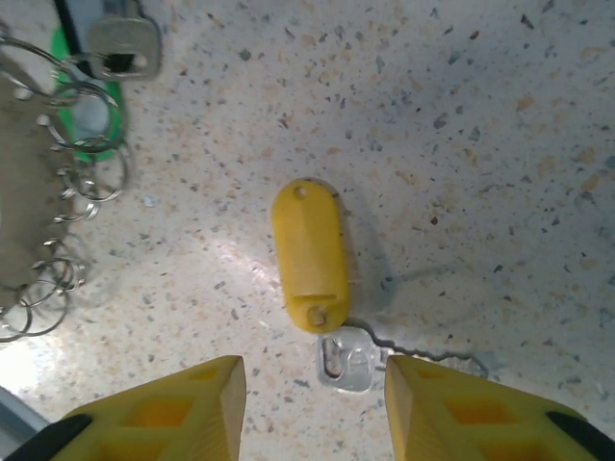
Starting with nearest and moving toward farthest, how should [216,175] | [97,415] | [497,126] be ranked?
[97,415]
[497,126]
[216,175]

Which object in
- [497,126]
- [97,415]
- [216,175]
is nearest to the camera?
[97,415]

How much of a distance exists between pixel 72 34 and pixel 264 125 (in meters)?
0.082

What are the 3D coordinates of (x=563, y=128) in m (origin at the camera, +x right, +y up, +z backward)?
(0.065, 0.026, -0.094)

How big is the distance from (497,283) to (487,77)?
0.183 ft

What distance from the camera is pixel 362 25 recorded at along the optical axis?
10.5cm

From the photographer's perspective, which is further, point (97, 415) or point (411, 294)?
point (411, 294)

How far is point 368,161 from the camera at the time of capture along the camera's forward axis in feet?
0.364

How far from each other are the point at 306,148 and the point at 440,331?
0.069 metres

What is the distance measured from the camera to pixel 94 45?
0.134 m

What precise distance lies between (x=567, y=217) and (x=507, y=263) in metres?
0.019

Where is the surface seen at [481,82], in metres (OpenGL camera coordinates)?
(0.046, 0.039, -0.098)

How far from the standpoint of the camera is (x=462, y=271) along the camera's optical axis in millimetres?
108

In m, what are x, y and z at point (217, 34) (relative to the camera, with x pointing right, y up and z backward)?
(-0.028, 0.062, -0.119)

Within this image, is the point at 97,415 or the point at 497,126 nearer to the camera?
the point at 97,415

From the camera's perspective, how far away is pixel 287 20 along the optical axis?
4.39 inches

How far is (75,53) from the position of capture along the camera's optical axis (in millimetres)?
137

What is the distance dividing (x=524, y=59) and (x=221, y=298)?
117 mm

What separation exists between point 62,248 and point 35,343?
53mm

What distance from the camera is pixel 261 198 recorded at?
124 mm

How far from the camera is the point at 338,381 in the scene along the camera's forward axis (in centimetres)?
12.6

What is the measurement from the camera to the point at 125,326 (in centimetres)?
15.2
